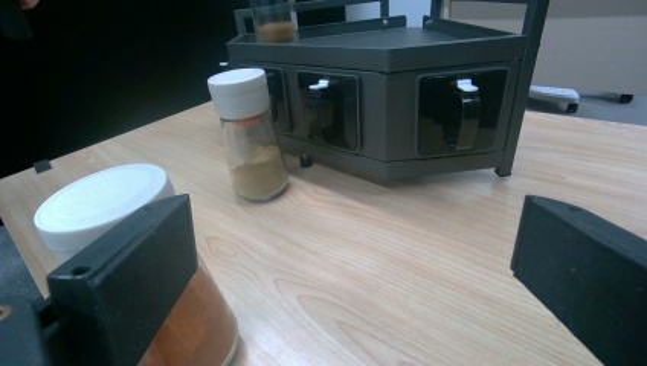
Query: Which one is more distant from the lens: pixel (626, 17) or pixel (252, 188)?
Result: pixel (626, 17)
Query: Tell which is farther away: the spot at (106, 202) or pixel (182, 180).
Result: pixel (182, 180)
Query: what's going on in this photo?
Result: a gripper's dark jaws reach over a light wooden table with white-lidded spice jars and a dark angular rack on it.
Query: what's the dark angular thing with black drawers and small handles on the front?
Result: a spice rack or countertop organizer
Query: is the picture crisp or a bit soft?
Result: a bit soft and grainy
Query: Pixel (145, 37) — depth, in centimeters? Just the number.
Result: 108.7
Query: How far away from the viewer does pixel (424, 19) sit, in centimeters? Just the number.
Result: 53.7
